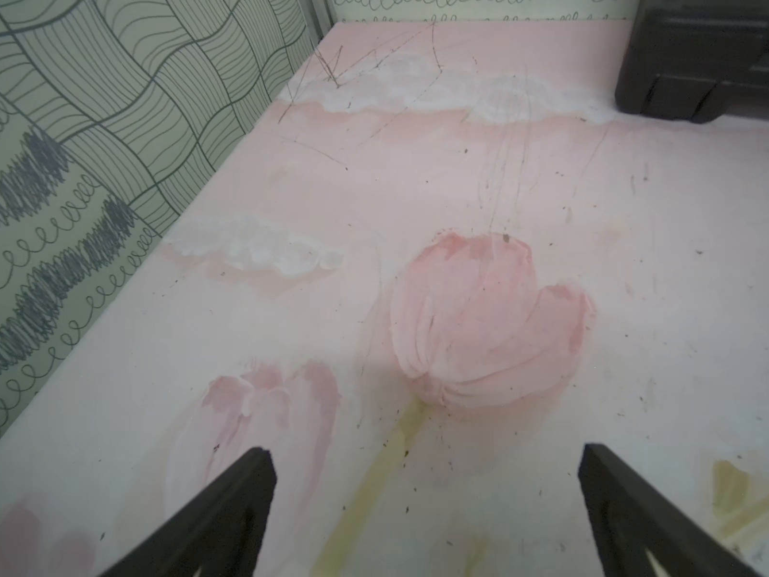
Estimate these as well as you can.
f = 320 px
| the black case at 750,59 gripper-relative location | right by 0.198 metres, up by 0.112 metres and forward by 0.171 metres |
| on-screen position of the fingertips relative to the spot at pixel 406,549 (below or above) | above |
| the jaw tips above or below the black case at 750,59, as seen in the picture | below |
